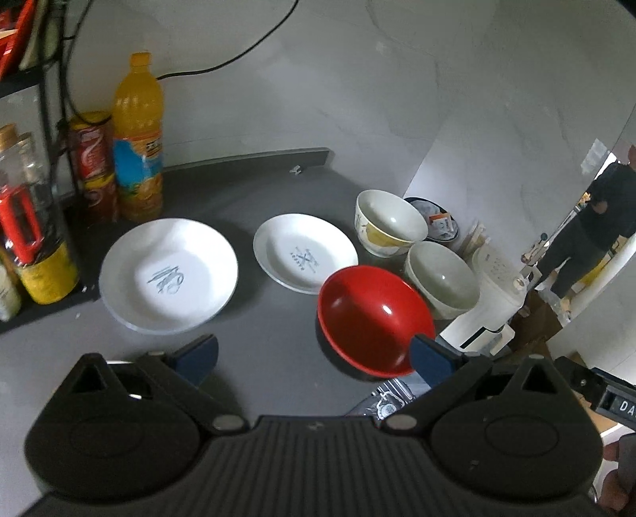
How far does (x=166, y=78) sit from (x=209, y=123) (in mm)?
132

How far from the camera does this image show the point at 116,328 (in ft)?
1.070

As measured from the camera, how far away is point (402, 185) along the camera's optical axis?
45.05 inches

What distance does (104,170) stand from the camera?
36.2 cm

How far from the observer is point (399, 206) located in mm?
597

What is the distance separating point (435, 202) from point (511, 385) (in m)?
1.160

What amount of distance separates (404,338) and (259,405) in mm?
220

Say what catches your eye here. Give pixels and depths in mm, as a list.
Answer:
- tall orange juice bottle (137, 139): 342 mm

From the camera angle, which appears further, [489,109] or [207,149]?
[489,109]

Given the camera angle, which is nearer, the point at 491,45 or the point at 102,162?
the point at 102,162

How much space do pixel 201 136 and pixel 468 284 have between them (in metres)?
0.564

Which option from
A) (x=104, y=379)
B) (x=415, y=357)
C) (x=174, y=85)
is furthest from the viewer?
(x=174, y=85)

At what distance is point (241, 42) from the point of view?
393 millimetres

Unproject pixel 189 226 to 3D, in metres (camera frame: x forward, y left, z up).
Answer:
(0.437, 0.198, 0.059)

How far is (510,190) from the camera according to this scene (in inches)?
33.50

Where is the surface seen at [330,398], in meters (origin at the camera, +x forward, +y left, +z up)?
(0.356, -0.018, -0.172)

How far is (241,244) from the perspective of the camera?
0.490 m

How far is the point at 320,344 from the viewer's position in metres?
0.407
